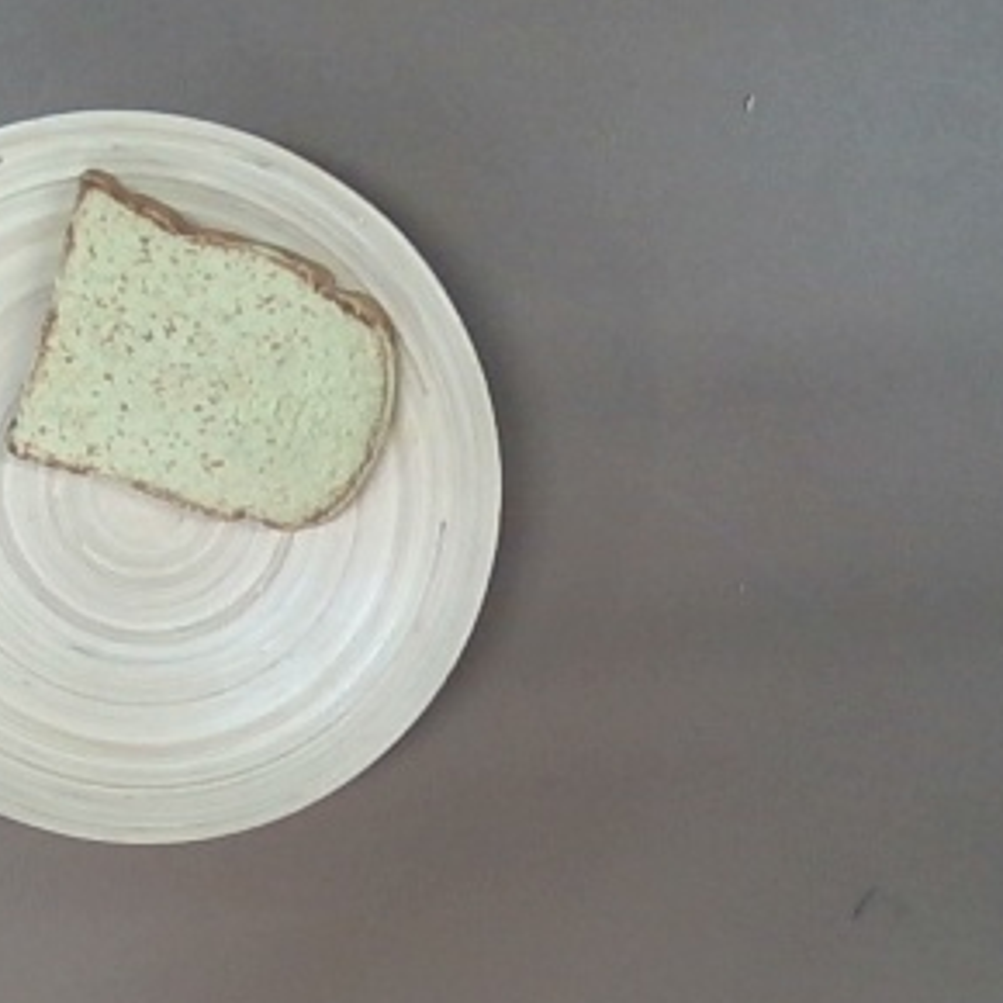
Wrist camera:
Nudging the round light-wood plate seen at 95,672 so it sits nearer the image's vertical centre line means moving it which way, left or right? right
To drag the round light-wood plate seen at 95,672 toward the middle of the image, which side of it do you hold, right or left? right
